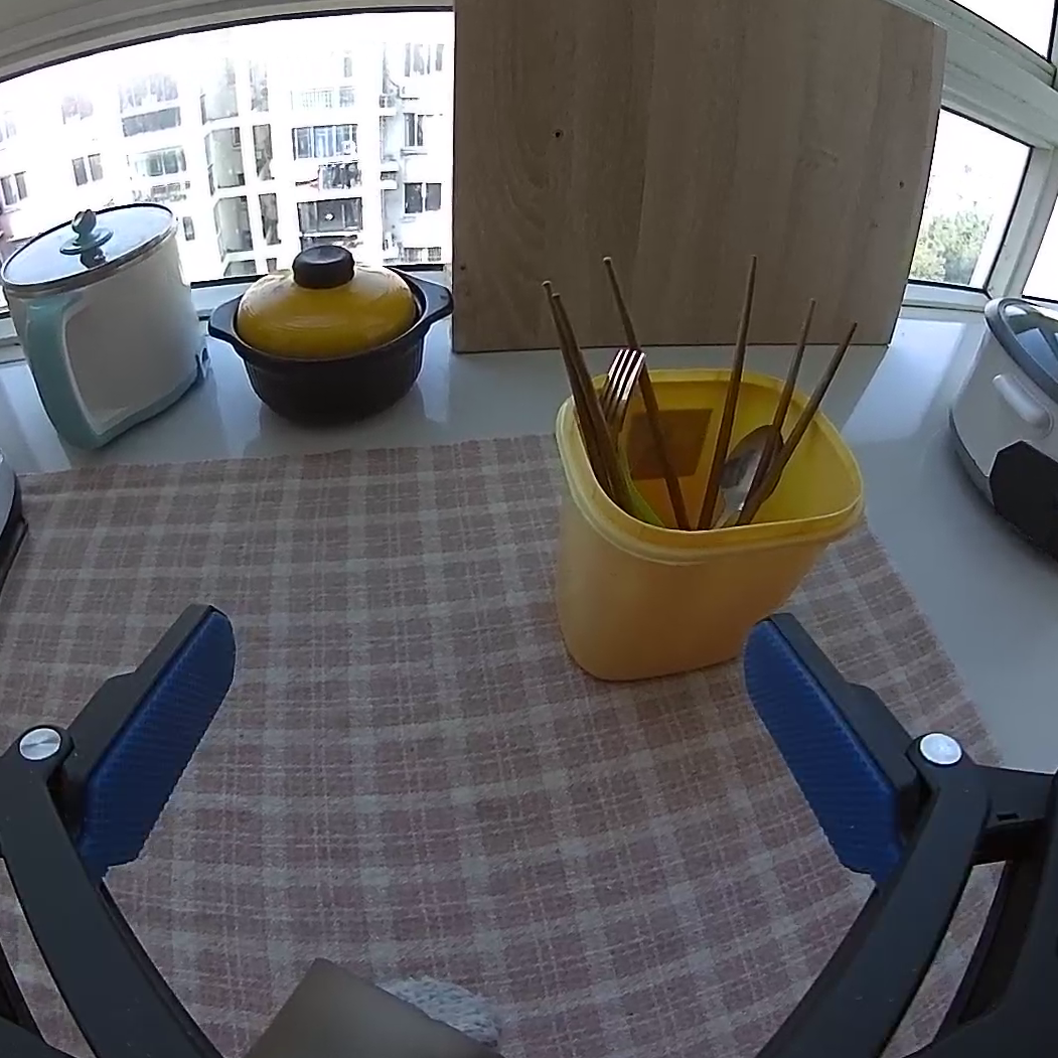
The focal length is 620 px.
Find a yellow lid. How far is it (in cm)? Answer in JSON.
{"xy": [316, 309], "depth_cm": 45.0}
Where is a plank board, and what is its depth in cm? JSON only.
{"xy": [679, 105], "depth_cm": 48.0}
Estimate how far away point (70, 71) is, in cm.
44.3
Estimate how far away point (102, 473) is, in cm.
43.5
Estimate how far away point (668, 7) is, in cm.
42.6
